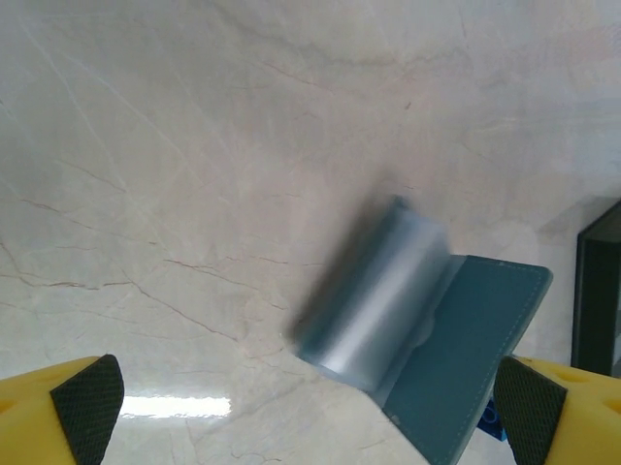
The estimated depth of the card holder near (x=464, y=359) from the camera is 19.1 centimeters.
Measured from the camera, the farther of the surface at (x=296, y=397) and the surface at (x=138, y=221) is the surface at (x=296, y=397).
Going straight from the card holder near (x=464, y=359) to the surface at (x=296, y=397) covers 9.3 centimeters.
The z-distance from the camera to the surface at (x=285, y=150) is 18.5 centimeters.
